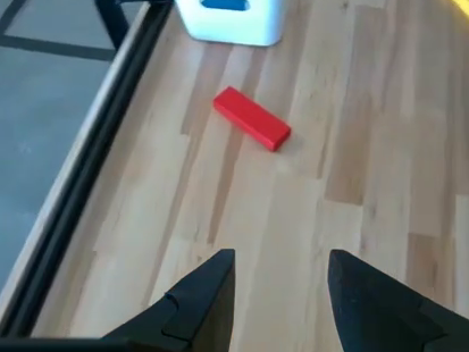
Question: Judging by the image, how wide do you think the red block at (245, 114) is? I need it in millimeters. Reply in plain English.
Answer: The physical width of the red block at (245, 114) comes out to 32 millimeters.

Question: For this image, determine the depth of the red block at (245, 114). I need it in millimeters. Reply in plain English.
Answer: The red block at (245, 114) sits 398 millimeters from the camera.

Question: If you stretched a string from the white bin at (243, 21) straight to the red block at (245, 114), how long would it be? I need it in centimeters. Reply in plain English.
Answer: The actual distance between the white bin at (243, 21) and the red block at (245, 114) is close to 11.8 centimeters.

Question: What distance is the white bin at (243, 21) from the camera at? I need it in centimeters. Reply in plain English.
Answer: Looking through the camera, the white bin at (243, 21) is about 42.4 centimeters away.

